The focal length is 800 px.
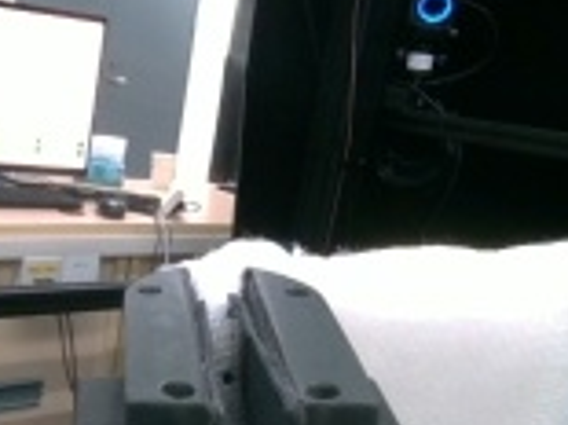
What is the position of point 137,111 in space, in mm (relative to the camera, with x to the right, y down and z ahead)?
(-901, -610, 4839)

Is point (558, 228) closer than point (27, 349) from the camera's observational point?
Yes

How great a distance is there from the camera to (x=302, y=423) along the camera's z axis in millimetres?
66

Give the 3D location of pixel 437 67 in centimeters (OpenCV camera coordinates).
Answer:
(25.7, -24.8, 149.1)

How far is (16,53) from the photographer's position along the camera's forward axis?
1666 millimetres

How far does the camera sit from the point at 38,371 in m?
1.532

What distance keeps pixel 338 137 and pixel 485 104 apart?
0.796 feet

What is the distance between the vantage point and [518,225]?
139.4 centimetres

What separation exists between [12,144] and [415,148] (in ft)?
2.790

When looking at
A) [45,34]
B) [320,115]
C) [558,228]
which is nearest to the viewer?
[558,228]

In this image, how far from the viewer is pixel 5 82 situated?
1.664m

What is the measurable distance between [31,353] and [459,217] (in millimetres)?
844

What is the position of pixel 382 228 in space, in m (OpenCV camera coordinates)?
(0.177, 0.034, 1.557)

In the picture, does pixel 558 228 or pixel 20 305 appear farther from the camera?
pixel 558 228

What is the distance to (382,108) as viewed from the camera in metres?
1.496

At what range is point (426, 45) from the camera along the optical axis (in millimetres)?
1476

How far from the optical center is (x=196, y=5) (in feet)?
16.367

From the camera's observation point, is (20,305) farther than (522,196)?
No

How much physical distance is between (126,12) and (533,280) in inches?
186.90

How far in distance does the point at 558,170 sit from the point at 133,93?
376.2cm

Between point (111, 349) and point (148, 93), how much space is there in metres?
3.421

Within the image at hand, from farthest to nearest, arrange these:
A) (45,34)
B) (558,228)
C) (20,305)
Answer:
(45,34), (558,228), (20,305)

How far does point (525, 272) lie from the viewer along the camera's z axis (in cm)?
16.5
